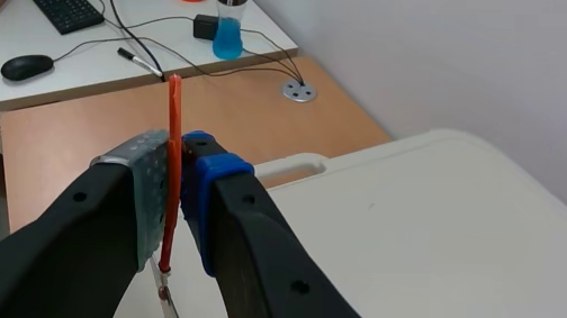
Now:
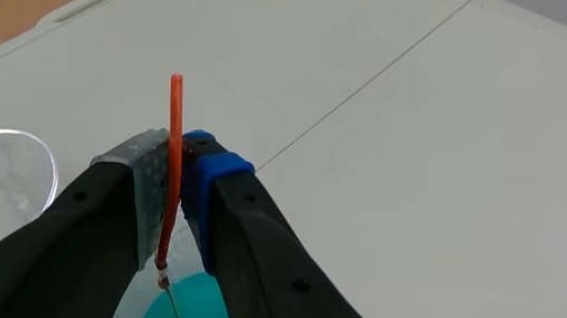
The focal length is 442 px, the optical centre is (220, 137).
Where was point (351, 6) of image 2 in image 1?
[536, 274]
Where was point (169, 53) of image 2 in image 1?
[345, 268]
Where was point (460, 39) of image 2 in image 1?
out of view
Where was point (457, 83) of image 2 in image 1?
out of view
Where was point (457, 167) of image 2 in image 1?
out of view
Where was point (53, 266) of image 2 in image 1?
on the gripper
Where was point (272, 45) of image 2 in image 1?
[450, 296]
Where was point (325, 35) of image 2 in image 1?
[507, 304]
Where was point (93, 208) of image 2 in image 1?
on the gripper
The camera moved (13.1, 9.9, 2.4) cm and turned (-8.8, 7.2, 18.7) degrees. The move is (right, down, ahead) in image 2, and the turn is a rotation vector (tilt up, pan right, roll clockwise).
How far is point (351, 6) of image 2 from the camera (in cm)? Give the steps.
In image 1: (536, 274)
Lens distortion: too large to triangulate
Depth ≈ 42.8 cm
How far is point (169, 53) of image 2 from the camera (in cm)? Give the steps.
In image 1: (345, 268)
Lens distortion: small
Without the rotation = (345, 268) rotated by (8.8, -7.2, -18.7) degrees = (308, 160)
Shift in x = 308 - 169 = 139 px
Pixels from centre = 308 - 220 = 88 px
Depth = (focal length * move right - pixels from centre * move ahead) / shift = (442 * 13.1 - 88 * 2.4) / 139 = (5790.2 - 211.2) / 139 = 5579 / 139 = 40.1 cm
